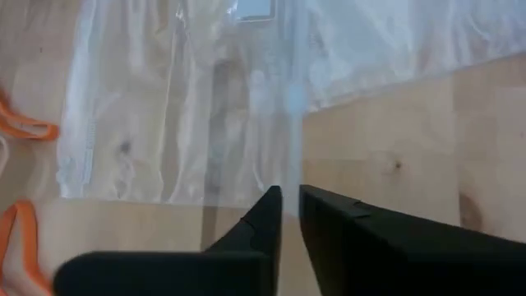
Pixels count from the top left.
Report fingertip-to-bag at <205, 99> range.
(A) 8.0 centimeters
(B) 4.4 centimeters
Answer: A
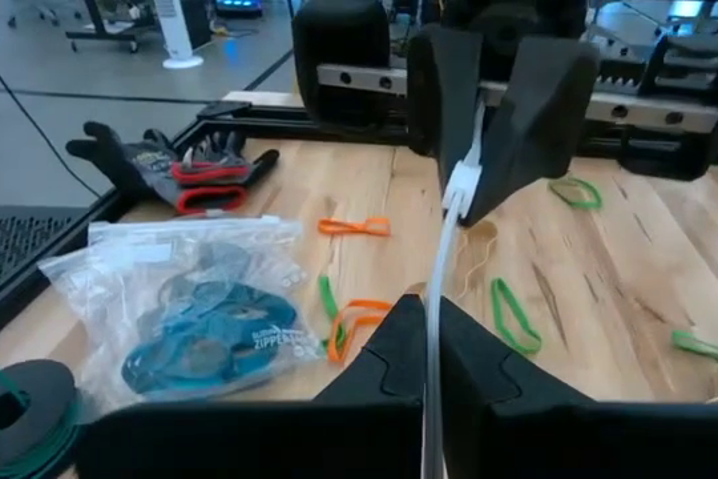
Report fingertip-to-dark spool at <15, 407> range.
(A) 27.7 centimeters
(B) 60.7 centimeters
Answer: A
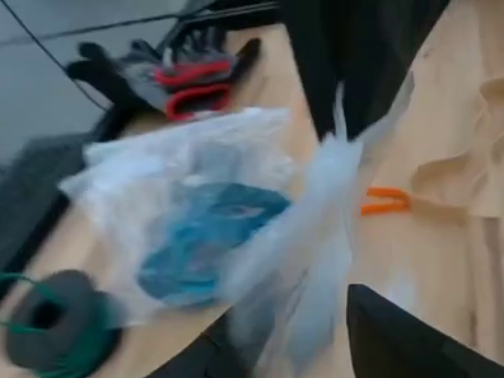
Report fingertip-to-spool range.
(A) 10.8 centimeters
(B) 21.5 centimeters
Answer: B
